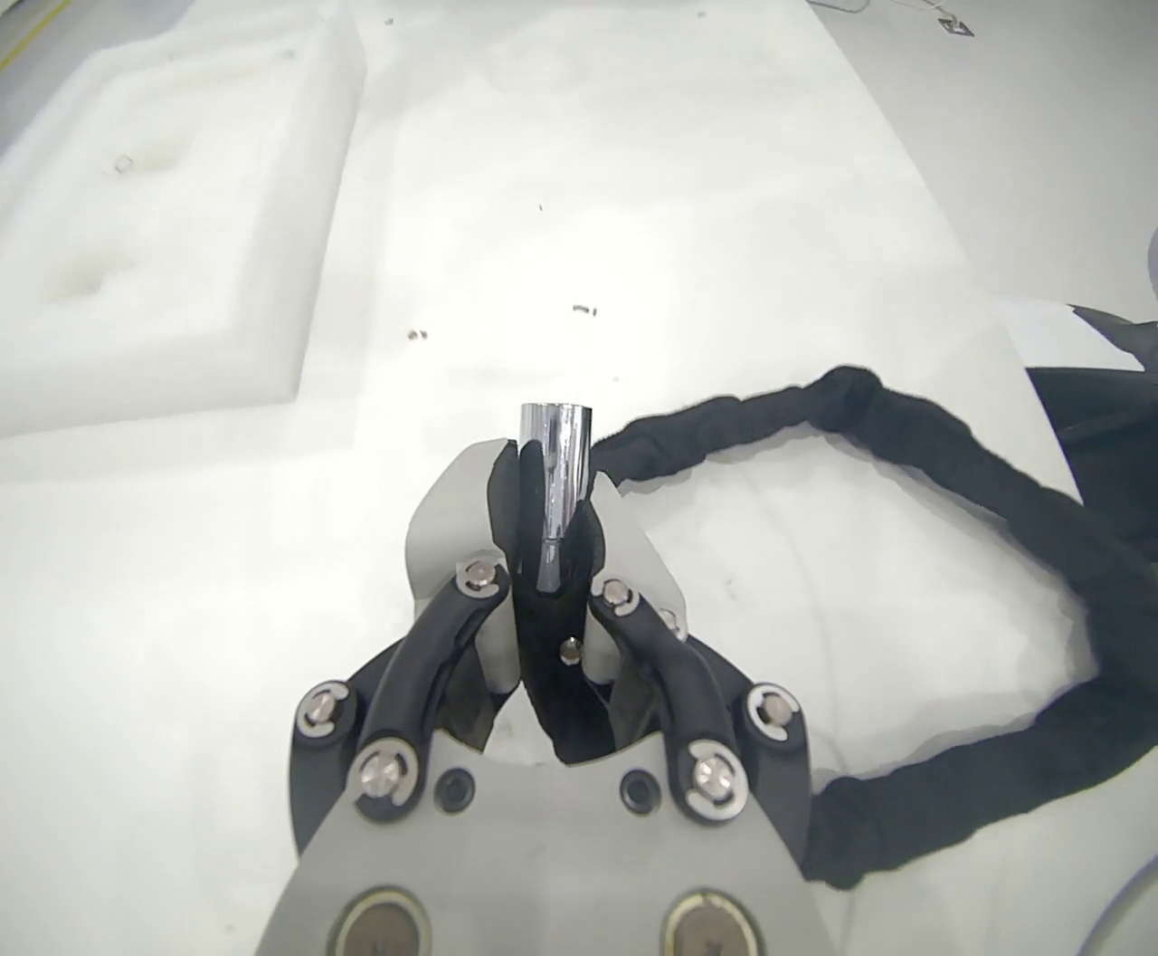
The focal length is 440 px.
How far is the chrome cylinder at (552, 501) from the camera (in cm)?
10.9
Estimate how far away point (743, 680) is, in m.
0.079
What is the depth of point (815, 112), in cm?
26.7
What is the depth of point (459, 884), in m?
0.050
